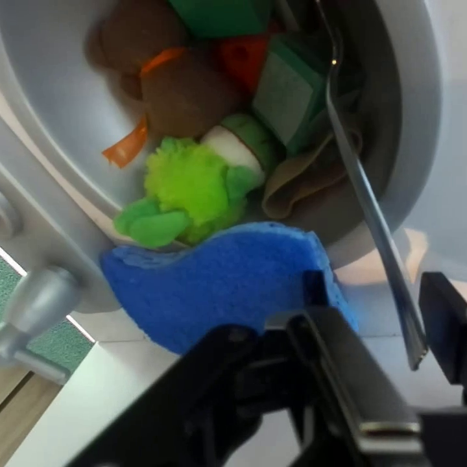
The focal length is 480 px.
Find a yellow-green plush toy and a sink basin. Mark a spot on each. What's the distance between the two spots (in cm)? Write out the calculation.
Yellow-green plush toy: pixel (203, 176), depth ≈ 19.3 cm
Sink basin: pixel (74, 111), depth ≈ 19.7 cm
Gap across the image ≈ 6.1 cm
Depth gap = 19.7 - 19.3 = 0.4 cm
Distance = sqrt(gap across the image^2 + depth gap^2) = sqrt(6.1^2 + 0.4^2) = 6.1 cm
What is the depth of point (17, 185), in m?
0.203
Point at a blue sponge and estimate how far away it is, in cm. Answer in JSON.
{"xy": [226, 283], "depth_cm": 19.1}
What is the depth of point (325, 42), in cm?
17.0
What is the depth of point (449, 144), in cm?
13.2
